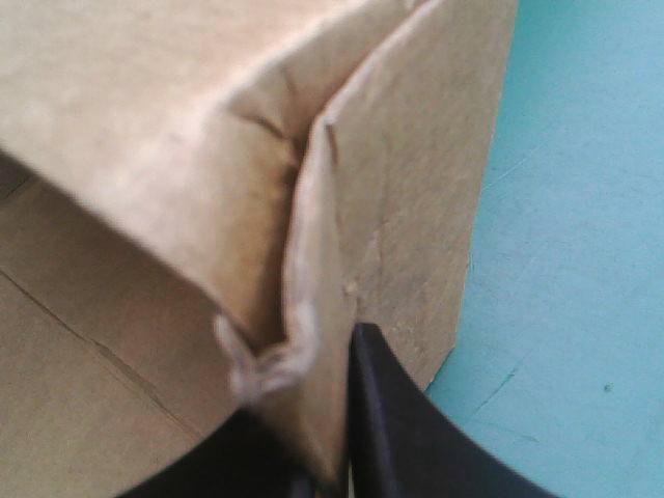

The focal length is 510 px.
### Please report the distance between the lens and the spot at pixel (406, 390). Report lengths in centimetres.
Roughly 8.8 centimetres

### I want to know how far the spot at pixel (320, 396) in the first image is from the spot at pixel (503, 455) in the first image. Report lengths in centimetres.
Roughly 16.0 centimetres

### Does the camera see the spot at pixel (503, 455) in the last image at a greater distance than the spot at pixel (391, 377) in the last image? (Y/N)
Y

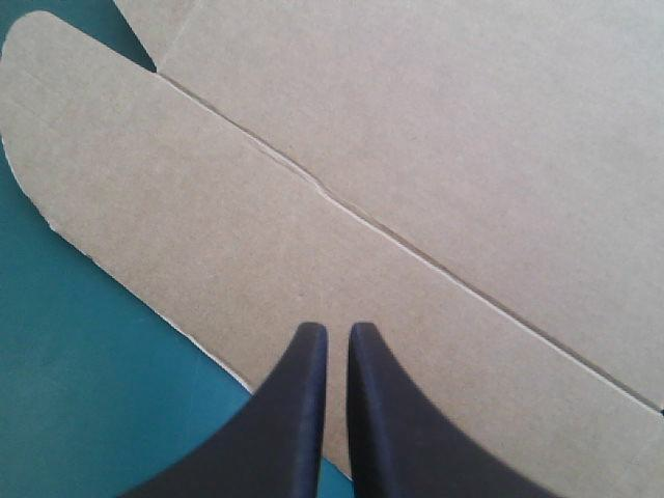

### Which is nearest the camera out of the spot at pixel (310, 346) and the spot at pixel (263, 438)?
The spot at pixel (263, 438)

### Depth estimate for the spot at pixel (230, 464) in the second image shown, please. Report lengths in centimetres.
Roughly 6.5 centimetres

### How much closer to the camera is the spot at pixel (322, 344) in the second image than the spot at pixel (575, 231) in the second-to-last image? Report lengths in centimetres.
14.0 centimetres

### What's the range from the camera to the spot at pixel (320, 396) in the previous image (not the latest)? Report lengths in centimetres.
Roughly 8.0 centimetres

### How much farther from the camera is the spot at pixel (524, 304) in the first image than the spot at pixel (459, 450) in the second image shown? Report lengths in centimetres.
16.2 centimetres

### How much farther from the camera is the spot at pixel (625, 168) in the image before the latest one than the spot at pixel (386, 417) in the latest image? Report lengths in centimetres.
17.5 centimetres

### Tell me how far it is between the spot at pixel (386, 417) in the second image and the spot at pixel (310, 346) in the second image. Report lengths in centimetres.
Roughly 2.8 centimetres

